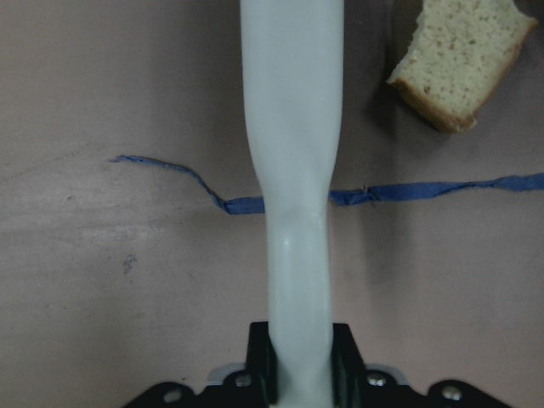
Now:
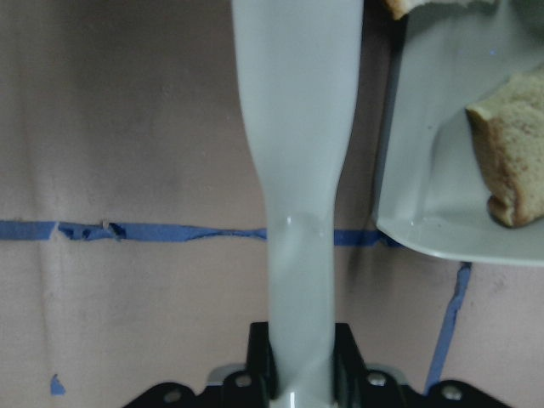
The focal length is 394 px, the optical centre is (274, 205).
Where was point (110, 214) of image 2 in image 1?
[367, 182]
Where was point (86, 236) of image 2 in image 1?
[348, 204]
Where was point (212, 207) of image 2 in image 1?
[454, 164]
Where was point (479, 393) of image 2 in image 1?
on the gripper
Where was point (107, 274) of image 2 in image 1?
[365, 238]
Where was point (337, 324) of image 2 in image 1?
on the gripper
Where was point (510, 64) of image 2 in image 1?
out of view
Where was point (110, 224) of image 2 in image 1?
[367, 191]
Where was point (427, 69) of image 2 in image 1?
out of view
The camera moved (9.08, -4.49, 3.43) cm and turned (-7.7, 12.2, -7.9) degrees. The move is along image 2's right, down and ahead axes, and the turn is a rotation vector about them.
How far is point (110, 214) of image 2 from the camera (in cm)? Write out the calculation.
Same point in image 1: (367, 182)
Lens distortion: small
With the camera's turn undone = (367, 182) rotated by (7.7, -12.2, 7.9) degrees = (288, 137)
Shift in x = 288 - 110 = 178 px
Pixels from centre = 288 - 274 = 14 px
Depth = (focal length * move right - pixels from centre * move ahead) / shift = (394 * 9.08 - 14 * 3.43) / 178 = (3577.52 - 48.02) / 178 = 3529.5 / 178 = 19.8 cm
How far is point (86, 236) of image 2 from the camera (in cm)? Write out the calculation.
Same point in image 1: (348, 204)
Lens distortion: small
With the camera's turn undone = (348, 204) rotated by (7.7, -12.2, 7.9) degrees = (267, 156)
Shift in x = 267 - 86 = 181 px
Pixels from centre = 267 - 274 = -7 px
Depth = (focal length * move right - pixels from centre * move ahead) / shift = (394 * 9.08 - (-7) * 3.43) / 181 = (3577.52 - (-24.01)) / 181 = 3601.53 / 181 = 19.9 cm
